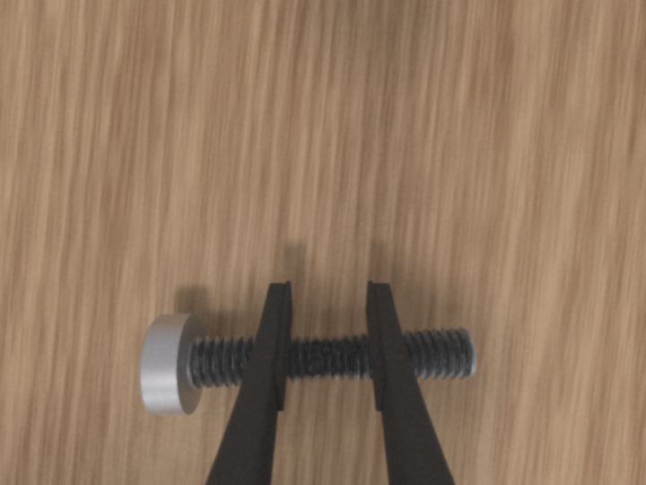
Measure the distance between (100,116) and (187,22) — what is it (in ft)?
0.181

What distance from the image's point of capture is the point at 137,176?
0.586ft

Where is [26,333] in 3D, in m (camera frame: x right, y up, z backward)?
(-0.129, -0.040, -0.180)

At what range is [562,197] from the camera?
18.1cm

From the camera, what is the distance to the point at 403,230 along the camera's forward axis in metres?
0.181

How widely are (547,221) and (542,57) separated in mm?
72

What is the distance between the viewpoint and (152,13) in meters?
0.177

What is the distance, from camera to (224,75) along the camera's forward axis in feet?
0.584

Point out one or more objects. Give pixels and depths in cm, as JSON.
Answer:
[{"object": "bolt", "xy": [226, 360], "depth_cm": 15.5}]

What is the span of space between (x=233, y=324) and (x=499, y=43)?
16.9cm

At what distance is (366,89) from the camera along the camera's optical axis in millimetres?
179

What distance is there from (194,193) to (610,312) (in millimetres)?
191

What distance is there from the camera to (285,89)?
0.179m

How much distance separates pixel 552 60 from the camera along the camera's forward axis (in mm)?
180

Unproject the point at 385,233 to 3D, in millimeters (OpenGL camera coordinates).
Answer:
(27, 4, -181)
